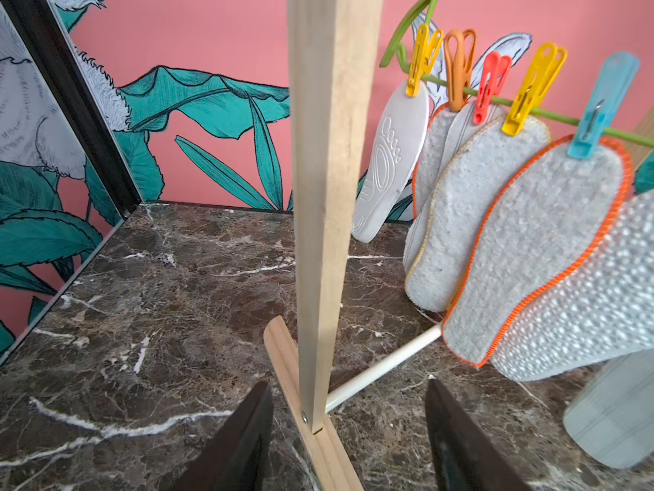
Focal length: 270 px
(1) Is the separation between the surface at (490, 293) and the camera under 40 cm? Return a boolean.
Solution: true
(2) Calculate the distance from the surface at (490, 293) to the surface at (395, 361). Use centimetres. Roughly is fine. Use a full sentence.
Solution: From the surface at (490, 293) to the surface at (395, 361) it is 13 cm.
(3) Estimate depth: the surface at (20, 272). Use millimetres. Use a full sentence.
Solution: The surface at (20, 272) sits 374 mm from the camera.
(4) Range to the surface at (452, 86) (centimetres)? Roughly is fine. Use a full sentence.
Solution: The surface at (452, 86) has a depth from the camera of 22 cm.
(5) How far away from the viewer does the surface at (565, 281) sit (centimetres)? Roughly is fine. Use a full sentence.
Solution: The surface at (565, 281) has a depth from the camera of 17 cm.
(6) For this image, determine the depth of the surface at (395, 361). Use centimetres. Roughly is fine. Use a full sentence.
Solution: The surface at (395, 361) sits 31 cm from the camera.
